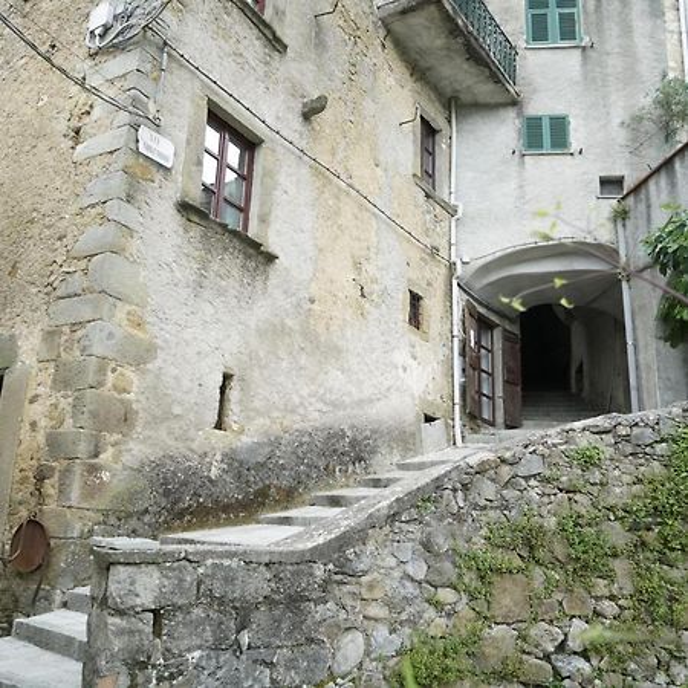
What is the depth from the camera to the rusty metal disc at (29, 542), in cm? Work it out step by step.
Opposite edges: (29, 518), (29, 573)
True size parallel to the image plane ≈ 37.5 cm
Apparent size = 573 - 518 = 55 px
Focal length ≈ 670 px
Depth = focal length × true size / apparent size = 670 × 37.5 / 55 = 456.8 cm
